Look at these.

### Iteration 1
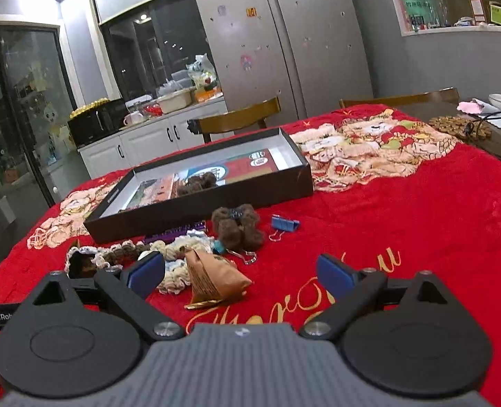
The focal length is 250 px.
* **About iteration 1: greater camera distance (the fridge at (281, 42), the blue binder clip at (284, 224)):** The fridge.

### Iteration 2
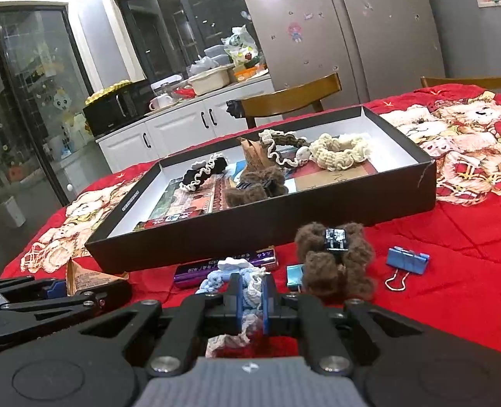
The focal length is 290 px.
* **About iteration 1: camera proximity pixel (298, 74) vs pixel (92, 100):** Pixel (298, 74).

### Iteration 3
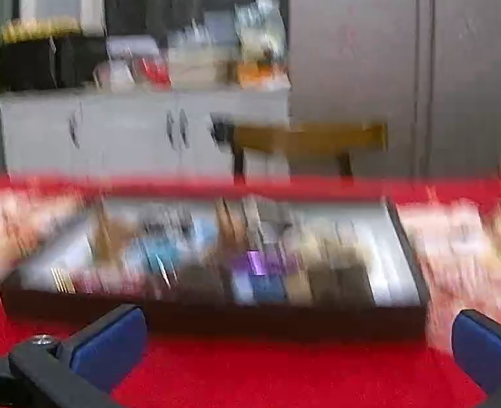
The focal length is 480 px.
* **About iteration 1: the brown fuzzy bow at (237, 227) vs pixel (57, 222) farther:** Pixel (57, 222).
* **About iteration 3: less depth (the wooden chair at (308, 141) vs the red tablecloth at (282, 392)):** The red tablecloth.
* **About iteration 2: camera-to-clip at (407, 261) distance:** 155 mm.
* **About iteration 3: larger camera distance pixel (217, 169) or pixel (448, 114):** Pixel (217, 169).
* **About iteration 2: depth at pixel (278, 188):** 262 mm.
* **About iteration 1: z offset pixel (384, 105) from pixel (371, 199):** 310 mm.
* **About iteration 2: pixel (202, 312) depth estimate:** 84 mm.
